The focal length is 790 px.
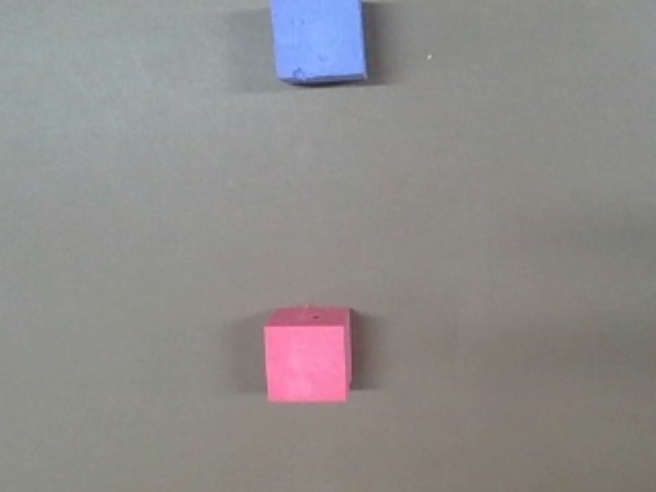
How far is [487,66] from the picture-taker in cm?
60.5

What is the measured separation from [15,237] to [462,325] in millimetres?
368

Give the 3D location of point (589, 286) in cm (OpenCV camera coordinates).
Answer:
(21.0, 3.3, 62.2)

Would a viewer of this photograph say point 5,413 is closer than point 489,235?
No

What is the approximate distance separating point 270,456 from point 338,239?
194mm

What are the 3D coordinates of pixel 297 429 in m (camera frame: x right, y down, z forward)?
(-0.025, 0.154, 0.661)

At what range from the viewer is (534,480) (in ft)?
2.129

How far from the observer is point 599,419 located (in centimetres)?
63.7

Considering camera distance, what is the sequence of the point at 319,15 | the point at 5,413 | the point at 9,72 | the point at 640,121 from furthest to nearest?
the point at 5,413, the point at 9,72, the point at 640,121, the point at 319,15

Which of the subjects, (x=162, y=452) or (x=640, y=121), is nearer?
(x=640, y=121)

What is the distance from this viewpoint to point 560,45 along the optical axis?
0.597 meters

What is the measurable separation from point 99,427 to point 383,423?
0.239 m

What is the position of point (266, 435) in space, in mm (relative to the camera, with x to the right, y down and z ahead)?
(-51, 160, 664)

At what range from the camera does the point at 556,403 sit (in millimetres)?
638

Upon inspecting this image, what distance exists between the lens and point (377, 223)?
2.066ft

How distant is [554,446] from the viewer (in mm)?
643

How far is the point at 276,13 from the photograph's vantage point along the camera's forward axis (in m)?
0.553

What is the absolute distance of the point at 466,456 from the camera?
25.64 inches

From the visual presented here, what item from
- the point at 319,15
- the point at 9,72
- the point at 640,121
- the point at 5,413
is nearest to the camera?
the point at 319,15

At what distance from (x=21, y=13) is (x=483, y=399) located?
0.472 metres

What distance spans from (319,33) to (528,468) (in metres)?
0.387

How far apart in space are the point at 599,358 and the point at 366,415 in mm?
197
